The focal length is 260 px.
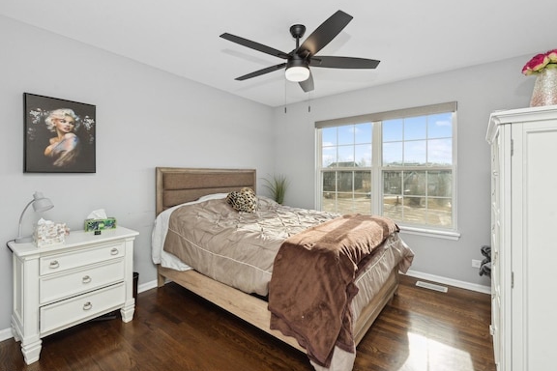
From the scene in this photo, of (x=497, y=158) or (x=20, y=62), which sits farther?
(x=20, y=62)

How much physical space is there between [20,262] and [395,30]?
138 inches

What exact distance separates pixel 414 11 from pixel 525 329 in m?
2.13

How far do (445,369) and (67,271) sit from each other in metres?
2.81

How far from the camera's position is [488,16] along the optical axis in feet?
6.89

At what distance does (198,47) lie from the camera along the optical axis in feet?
8.36

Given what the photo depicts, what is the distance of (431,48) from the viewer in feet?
8.59

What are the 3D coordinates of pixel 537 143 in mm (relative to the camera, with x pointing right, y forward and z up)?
(1114, 1166, 184)

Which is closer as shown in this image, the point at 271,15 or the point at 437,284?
the point at 271,15

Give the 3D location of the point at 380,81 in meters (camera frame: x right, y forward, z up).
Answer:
(1.35, 3.50, 1.39)

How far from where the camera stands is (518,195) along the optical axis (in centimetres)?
120

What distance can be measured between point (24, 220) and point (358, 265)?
8.93 ft

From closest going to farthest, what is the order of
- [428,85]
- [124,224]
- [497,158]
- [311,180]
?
[497,158] → [124,224] → [428,85] → [311,180]

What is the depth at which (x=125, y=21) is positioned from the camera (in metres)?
2.11

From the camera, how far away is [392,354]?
2.00 metres

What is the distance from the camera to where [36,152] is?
7.03ft

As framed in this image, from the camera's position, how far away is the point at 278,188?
181 inches

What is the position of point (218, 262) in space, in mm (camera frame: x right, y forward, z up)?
(-534, 2304, -669)

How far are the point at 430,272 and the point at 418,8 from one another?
9.67ft

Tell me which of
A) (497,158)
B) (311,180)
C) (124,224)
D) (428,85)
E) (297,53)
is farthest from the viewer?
(311,180)

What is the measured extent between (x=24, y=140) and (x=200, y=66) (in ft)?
5.90

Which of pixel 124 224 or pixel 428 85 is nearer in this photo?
pixel 124 224

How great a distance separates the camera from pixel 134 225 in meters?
2.89
